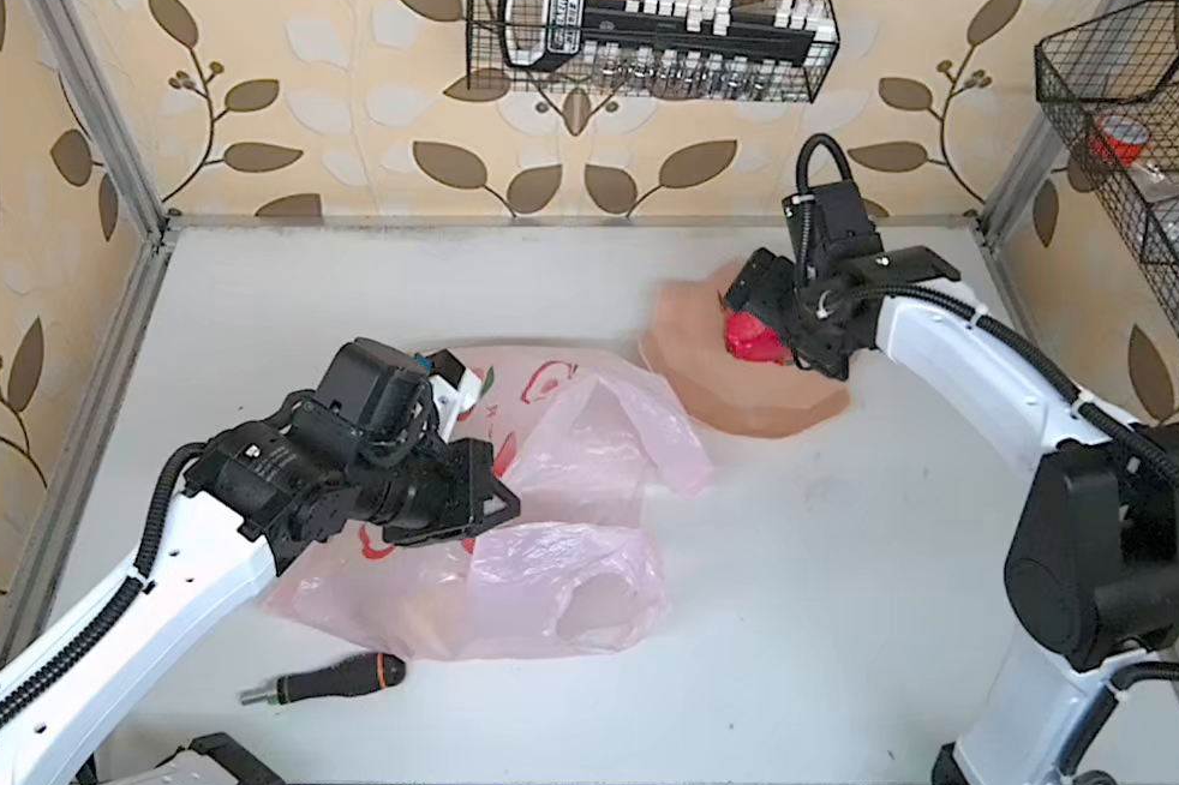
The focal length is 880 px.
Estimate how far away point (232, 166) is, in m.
1.20
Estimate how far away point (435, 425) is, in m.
0.64
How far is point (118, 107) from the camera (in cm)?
112.5
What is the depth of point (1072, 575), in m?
0.49
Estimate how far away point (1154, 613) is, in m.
0.50
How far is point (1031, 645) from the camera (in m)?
0.53
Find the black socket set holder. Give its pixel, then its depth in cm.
(549, 18), 85.5 cm
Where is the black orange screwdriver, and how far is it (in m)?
(357, 675), 0.820 m
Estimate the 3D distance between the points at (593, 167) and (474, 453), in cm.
64.1
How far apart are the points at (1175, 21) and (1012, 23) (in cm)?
15.3
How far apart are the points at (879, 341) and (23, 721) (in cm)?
58.4
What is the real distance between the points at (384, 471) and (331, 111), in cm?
63.6
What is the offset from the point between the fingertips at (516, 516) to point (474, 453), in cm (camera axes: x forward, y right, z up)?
-8.2, -3.1, 6.6
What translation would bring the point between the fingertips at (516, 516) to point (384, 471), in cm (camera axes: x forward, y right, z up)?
-11.9, -9.1, 5.9
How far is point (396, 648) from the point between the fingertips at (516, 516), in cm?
19.3
